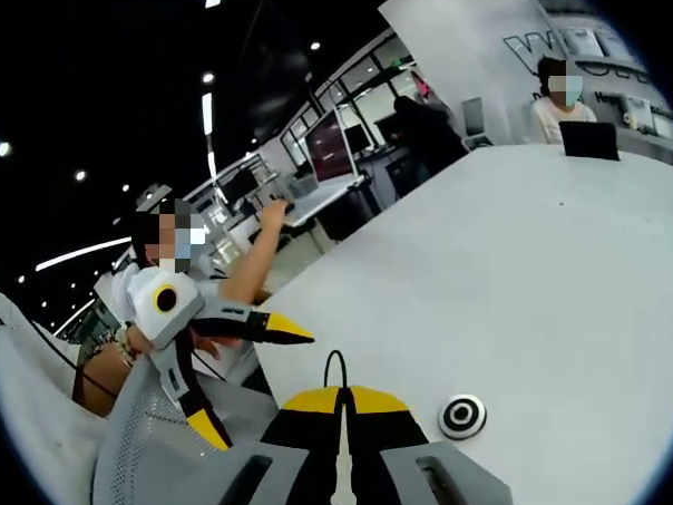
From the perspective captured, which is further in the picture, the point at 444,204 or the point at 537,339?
the point at 444,204

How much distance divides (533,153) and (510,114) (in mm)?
1471

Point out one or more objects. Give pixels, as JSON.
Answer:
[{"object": "thin ring", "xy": [338, 369]}]

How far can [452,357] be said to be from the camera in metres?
0.21

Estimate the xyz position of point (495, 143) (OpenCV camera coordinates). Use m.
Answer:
(1.382, -1.000, 1.575)

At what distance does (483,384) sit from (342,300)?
0.901ft

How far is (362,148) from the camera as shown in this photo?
8.703 feet

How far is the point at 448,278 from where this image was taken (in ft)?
1.05

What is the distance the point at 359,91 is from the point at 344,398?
13.750 feet

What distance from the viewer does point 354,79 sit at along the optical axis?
10.236 ft

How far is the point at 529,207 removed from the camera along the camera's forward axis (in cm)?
35.0

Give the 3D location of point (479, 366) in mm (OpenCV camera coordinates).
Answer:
(144, 113, 185)

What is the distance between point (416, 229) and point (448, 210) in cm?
10.0

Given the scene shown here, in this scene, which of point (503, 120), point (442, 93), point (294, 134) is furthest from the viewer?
point (294, 134)

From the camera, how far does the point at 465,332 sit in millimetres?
229

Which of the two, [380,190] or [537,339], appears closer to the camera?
[537,339]

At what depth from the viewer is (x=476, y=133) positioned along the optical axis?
1.62 meters

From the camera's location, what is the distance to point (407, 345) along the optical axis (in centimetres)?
25.9
